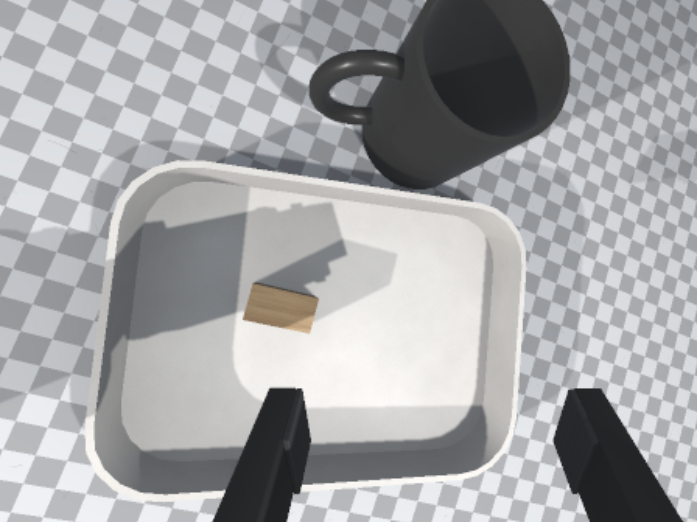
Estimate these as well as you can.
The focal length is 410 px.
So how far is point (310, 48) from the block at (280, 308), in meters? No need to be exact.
I'd say 0.16 m.

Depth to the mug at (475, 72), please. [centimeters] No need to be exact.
Its depth is about 22 cm.

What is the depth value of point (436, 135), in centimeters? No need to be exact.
17 cm or so.

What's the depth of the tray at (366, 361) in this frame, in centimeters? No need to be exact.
It's about 25 cm away.

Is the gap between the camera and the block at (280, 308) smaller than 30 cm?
Yes

